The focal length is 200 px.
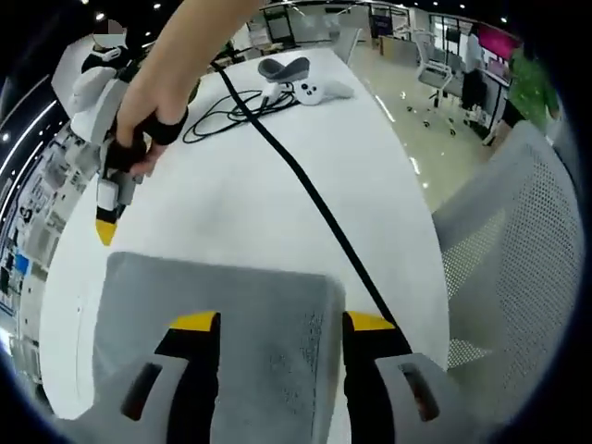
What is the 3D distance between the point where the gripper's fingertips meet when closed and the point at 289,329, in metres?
0.05

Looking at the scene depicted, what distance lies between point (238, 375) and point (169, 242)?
0.627 ft

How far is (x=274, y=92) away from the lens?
386 mm

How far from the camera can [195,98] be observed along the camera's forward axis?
65.2cm

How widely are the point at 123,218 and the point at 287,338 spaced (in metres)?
0.39

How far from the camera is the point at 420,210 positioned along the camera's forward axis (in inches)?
7.77

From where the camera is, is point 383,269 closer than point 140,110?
No

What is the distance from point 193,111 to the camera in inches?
21.07

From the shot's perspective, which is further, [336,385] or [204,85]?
[204,85]

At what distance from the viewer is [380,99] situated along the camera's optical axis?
200.1cm

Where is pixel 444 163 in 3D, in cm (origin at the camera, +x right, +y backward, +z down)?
(136.4, -126.8, -54.7)

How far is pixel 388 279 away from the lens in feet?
0.54

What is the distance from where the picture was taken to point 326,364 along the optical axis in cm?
13.4

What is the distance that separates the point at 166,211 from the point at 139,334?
0.637 feet

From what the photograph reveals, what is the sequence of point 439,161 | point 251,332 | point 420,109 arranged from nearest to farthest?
point 251,332, point 439,161, point 420,109

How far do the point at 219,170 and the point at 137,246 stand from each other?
188mm

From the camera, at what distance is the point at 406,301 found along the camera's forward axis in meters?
0.15

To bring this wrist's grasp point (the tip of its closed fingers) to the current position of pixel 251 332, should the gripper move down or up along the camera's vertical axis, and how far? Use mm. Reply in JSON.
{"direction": "down", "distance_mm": 49}

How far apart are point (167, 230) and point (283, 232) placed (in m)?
0.17

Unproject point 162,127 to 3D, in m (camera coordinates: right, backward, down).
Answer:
(-0.115, -0.133, -0.088)

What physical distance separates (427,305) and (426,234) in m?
0.08

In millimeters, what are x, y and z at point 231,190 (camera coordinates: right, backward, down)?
(-82, -265, -49)

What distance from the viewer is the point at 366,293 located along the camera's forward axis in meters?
0.16

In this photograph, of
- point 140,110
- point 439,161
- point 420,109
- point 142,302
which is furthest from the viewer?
point 420,109

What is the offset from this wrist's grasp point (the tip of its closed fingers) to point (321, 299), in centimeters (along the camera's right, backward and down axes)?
(3.1, -4.4, 1.7)

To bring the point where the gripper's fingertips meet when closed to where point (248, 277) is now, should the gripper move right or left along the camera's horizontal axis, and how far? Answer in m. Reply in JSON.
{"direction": "left", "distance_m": 0.040}

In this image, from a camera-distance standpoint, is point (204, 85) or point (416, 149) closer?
point (204, 85)
